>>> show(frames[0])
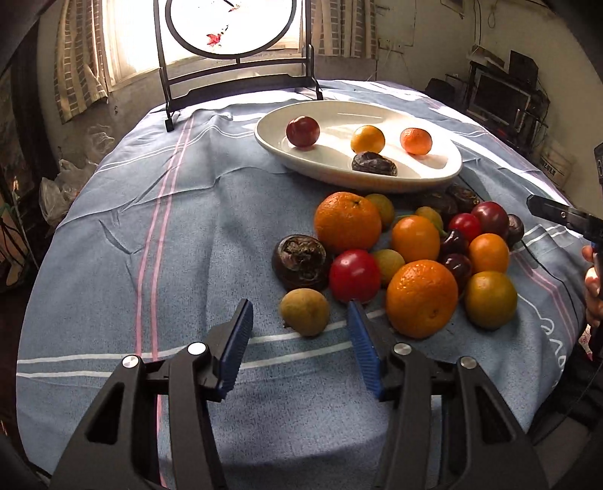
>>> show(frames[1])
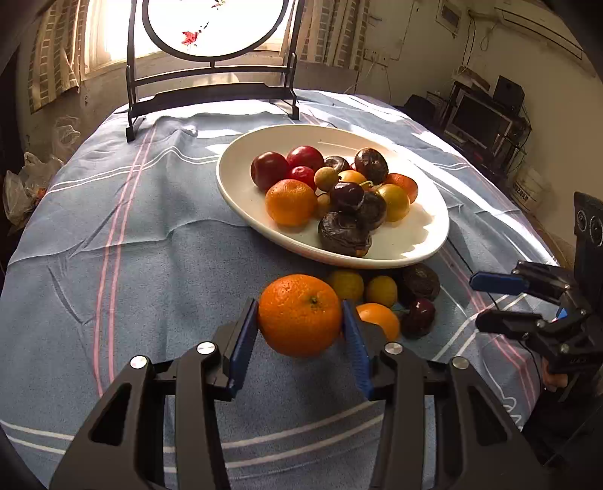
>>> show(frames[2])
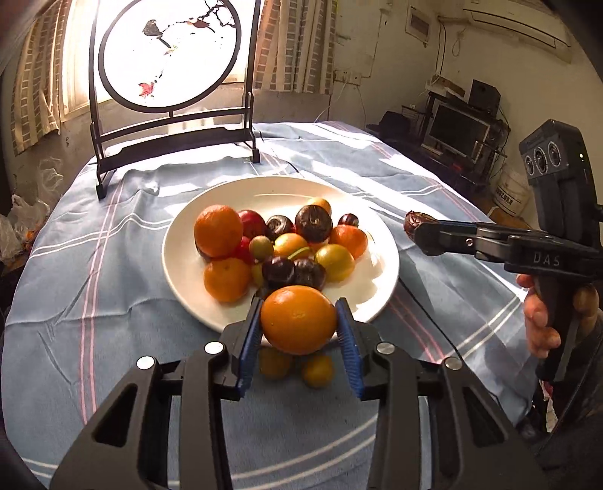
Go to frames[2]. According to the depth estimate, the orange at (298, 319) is 101 mm from the camera.
